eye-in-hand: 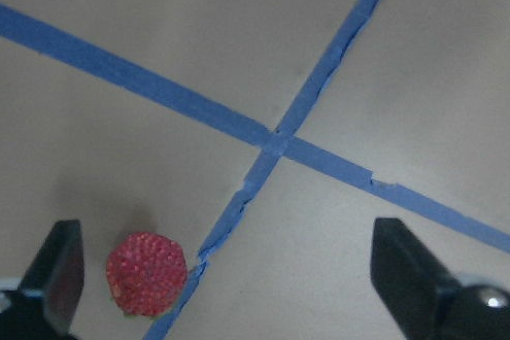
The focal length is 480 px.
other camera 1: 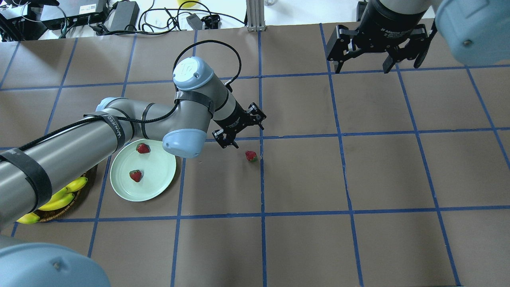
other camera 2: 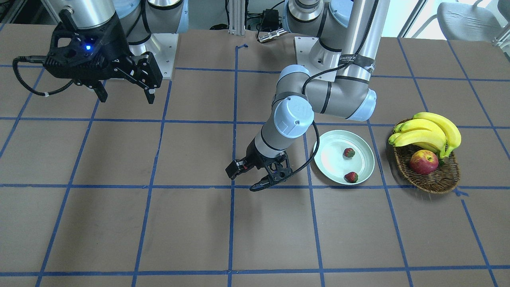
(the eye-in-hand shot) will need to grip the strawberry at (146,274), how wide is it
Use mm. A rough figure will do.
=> The true width of the strawberry at (146,274) is 31mm.
